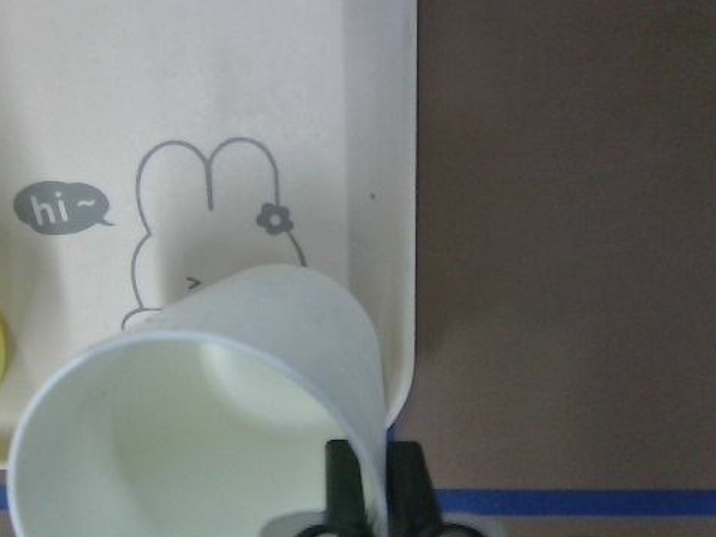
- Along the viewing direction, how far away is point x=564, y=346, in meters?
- Looks like 0.22 m.
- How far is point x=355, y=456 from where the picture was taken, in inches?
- Maybe 6 in.
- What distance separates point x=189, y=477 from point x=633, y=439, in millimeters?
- Straight line: 140 mm.
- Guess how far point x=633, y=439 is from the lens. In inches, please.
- 9 in.
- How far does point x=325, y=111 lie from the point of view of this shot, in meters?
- Estimated at 0.19 m.
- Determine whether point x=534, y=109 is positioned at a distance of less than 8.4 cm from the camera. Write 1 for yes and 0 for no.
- 0
